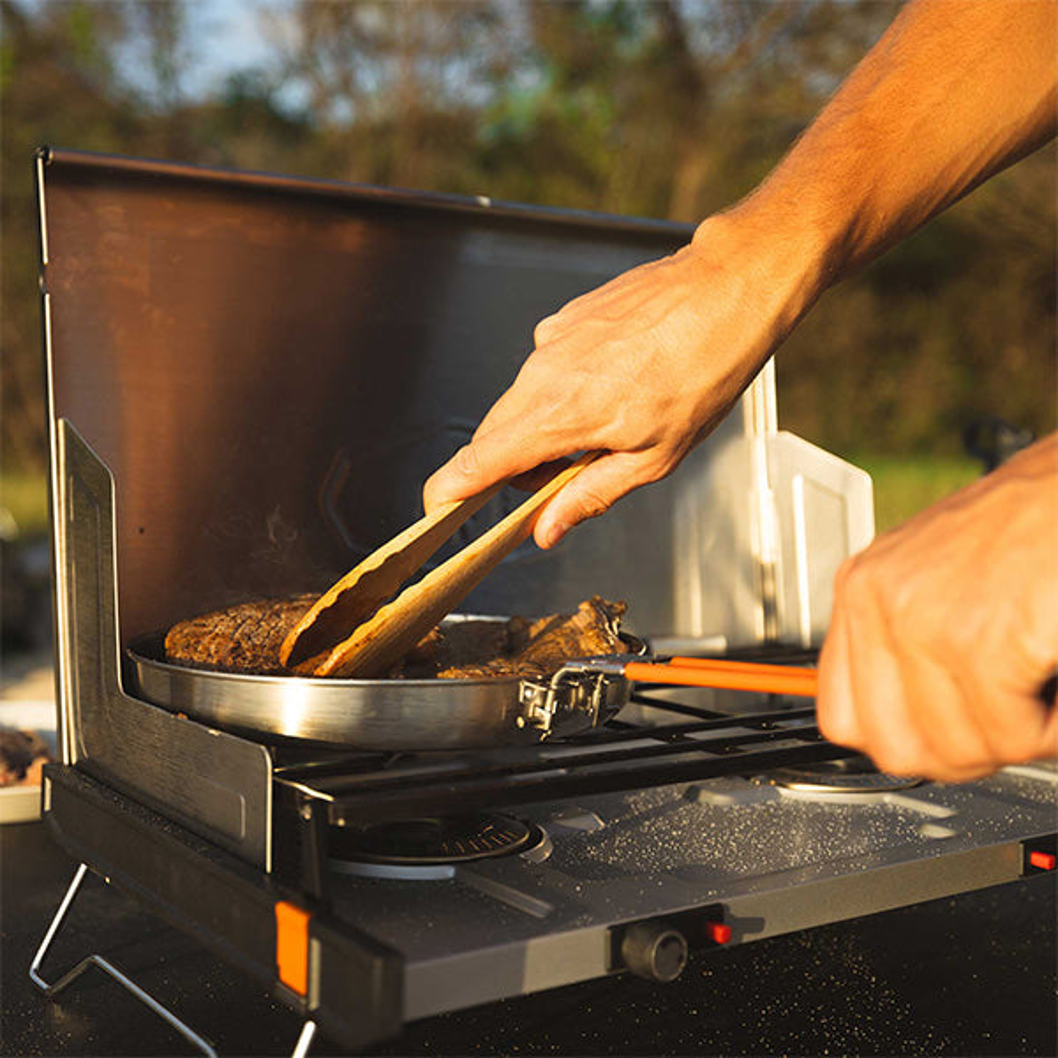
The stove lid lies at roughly 1312 millimetres from the camera.
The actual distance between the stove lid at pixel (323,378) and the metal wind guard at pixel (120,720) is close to 365 millimetres.
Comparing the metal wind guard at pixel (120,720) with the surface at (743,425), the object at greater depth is the surface at (743,425).
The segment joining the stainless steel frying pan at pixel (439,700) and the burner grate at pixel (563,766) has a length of 67 millimetres.
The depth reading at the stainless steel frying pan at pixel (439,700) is 928 millimetres.
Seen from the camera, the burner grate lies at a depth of 926 millimetres.
